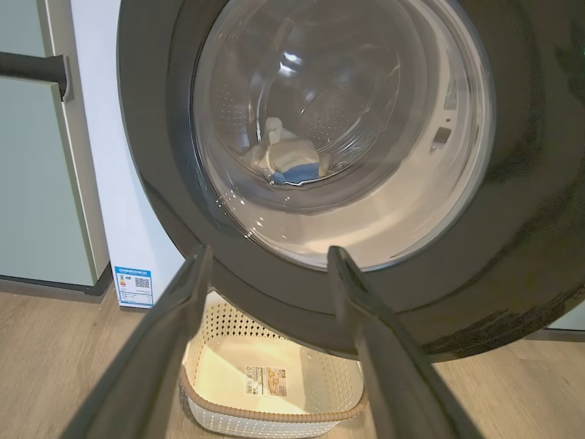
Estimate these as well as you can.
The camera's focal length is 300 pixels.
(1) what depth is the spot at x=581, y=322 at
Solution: roughly 30.2 in
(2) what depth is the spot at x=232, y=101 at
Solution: roughly 15.4 in
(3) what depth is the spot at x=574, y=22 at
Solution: roughly 6.8 in
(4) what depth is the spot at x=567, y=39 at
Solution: roughly 7.0 in
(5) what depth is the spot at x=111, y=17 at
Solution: roughly 12.5 in
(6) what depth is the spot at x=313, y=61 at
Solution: roughly 14.6 in
